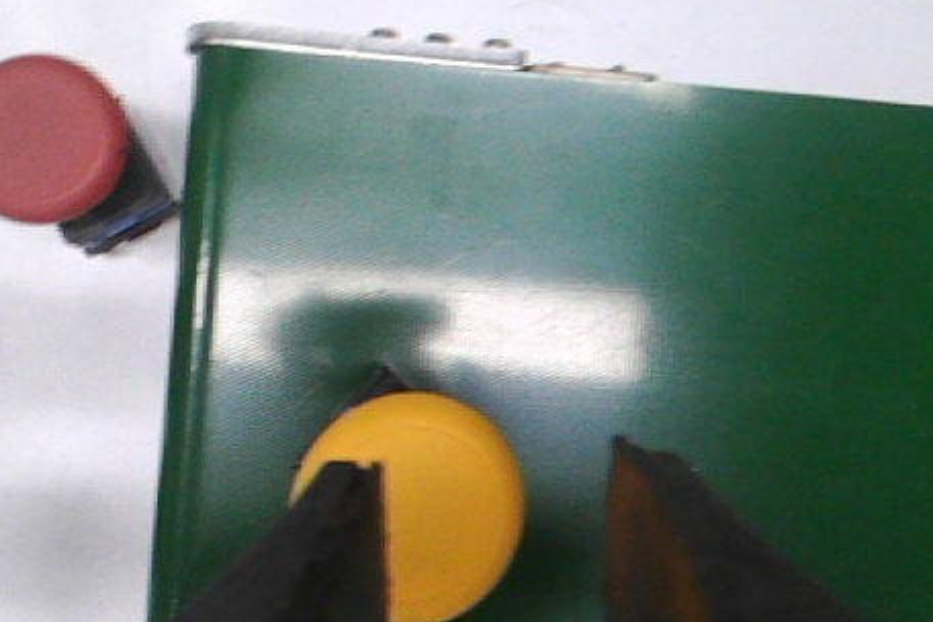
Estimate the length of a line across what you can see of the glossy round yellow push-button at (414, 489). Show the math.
True size ≈ 3.9 cm
Opposite edges: (353, 409), (492, 589)
Size in pixels = sqrt((492 - 353)^2 + (589 - 409)^2) = 227 px
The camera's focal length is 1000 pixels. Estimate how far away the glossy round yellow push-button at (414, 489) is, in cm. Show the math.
Distance = focal length * true size / size in pixels = 1000 * 3.9 / 227 = 17.2 cm
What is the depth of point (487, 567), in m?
0.171
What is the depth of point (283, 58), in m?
0.236
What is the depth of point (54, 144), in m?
0.226
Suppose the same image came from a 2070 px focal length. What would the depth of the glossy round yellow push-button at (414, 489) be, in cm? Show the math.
Distance = focal length * true size / size in pixels = 2070 * 3.9 / 227 = 35.6 cm
